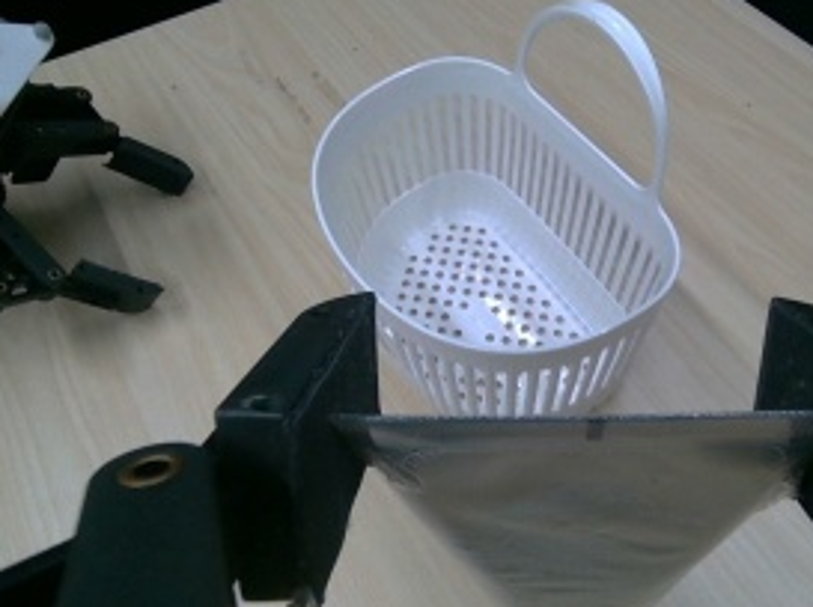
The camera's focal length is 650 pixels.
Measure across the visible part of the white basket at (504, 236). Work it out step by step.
Physical size: about 17.1 cm
Edges: (450, 56), (599, 400)
Size in pixels = sqrt((599 - 450)^2 + (400 - 56)^2) = 375 px
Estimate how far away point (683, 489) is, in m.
0.076
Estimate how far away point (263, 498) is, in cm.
6.9
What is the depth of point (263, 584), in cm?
7.2
